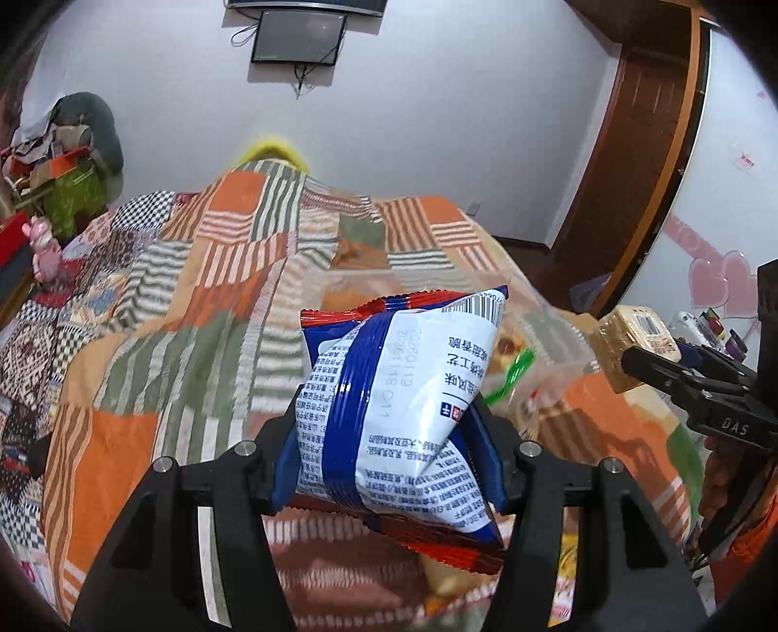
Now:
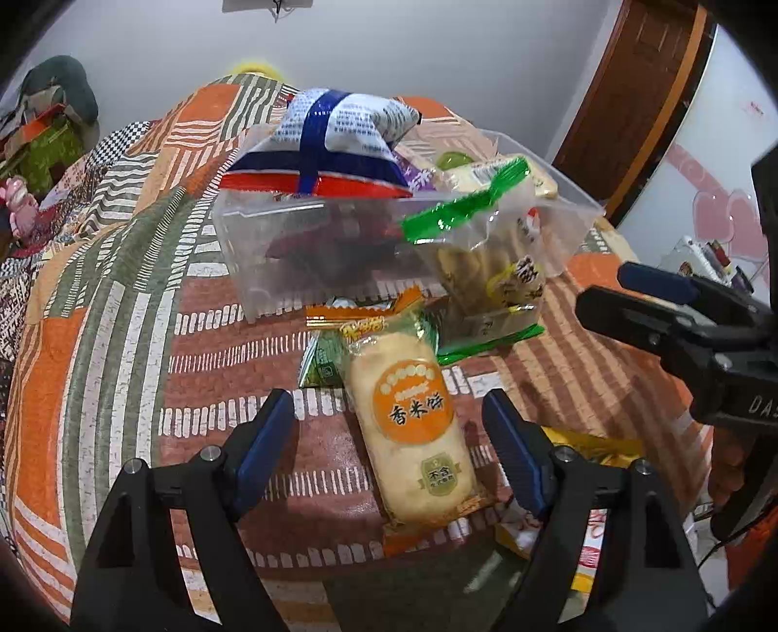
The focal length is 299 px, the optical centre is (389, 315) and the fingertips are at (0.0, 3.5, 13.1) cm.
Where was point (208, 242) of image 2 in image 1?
[266, 376]
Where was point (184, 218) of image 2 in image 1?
[237, 342]
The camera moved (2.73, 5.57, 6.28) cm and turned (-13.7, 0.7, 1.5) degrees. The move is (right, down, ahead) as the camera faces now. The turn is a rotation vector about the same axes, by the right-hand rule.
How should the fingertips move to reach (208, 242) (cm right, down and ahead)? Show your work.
Same point in image 1: (266, 376)
Lens distortion: too large to triangulate
Depth ≈ 20.7 cm
Right of the camera ≈ -14.8 cm
Down from the camera ≈ -5.9 cm
From the fingertips = (right, down, depth) − fingertips = (-14.8, -5.9, 20.7) − (0.0, 3.5, 13.1) = (-14.8, -9.4, 7.6) cm
Between the fingers? no
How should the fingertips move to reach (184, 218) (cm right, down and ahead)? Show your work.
Same point in image 1: (237, 342)
Lens distortion: too large to triangulate
Depth ≈ 21.5 cm
Right of the camera ≈ -18.8 cm
Down from the camera ≈ -8.9 cm
From the fingertips = (right, down, depth) − fingertips = (-18.8, -8.9, 21.5) − (0.0, 3.5, 13.1) = (-18.8, -12.4, 8.4) cm
Between the fingers? no
